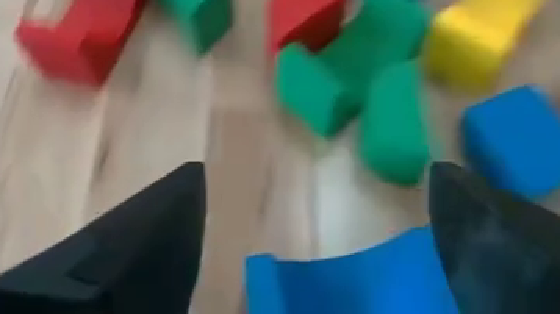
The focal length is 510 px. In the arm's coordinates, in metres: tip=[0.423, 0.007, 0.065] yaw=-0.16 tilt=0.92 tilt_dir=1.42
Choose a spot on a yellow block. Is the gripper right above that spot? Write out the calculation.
Yellow block: at (491, 11)
Spot straight below the gripper: (312, 271)
Gap right in the image: about 0.080 m
Gap up in the image: about 0.105 m
Image right, in the arm's axes = (cos(yaw), sin(yaw)) = (cos(-0.16), sin(-0.16)) = (0.987, -0.159)
Image up, in the arm's axes = (-sin(yaw), cos(yaw)) = (0.159, 0.987)
Move = gap right * image right + gap up * image up = 0.080 * (0.987, -0.159) + 0.105 * (0.159, 0.987) = (0.096, 0.091) m
New position = tip + move = (0.423, 0.007) + (0.096, 0.091) = (0.519, 0.098) m
Length of the move = sqrt(0.096^2 + 0.091^2) = 0.132 m
Lined up (within 0.02 m)? 0.132 >= 0.02, so no
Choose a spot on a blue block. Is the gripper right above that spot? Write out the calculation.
Blue block: at (351, 292)
Spot straight below the gripper: (312, 271)
Gap right in the image: about 0.012 m
Gap up in the image: about -0.007 m
Image right, in the arm's axes = (cos(yaw), sin(yaw)) = (cos(-0.16), sin(-0.16)) = (0.987, -0.159)
Image up, in the arm's axes = (-sin(yaw), cos(yaw)) = (0.159, 0.987)
Move = gap right * image right + gap up * image up = 0.012 * (0.987, -0.159) + (-0.007) * (0.159, 0.987) = (0.011, -0.009) m
New position = tip + move = (0.423, 0.007) + (0.011, -0.009) = (0.434, -0.002) m
Length of the move = sqrt(0.011^2 + (-0.009)^2) = 0.014 m
Lined up (within 0.02 m)? 0.014 < 0.02, so yes
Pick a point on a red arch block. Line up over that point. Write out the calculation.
Red arch block: at (86, 11)
Spot straight below the gripper: (312, 271)
Gap right in the image: about -0.096 m
Gap up in the image: about 0.112 m
Image right, in the arm's axes = (cos(yaw), sin(yaw)) = (cos(-0.16), sin(-0.16)) = (0.987, -0.159)
Image up, in the arm's axes = (-sin(yaw), cos(yaw)) = (0.159, 0.987)
Move = gap right * image right + gap up * image up = -0.096 * (0.987, -0.159) + 0.112 * (0.159, 0.987) = (-0.077, 0.126) m
New position = tip + move = (0.423, 0.007) + (-0.077, 0.126) = (0.346, 0.133) m
Length of the move = sqrt((-0.077)^2 + 0.126^2) = 0.148 m
Lined up before moving (within 0.02 m)? 0.148 >= 0.02, so no
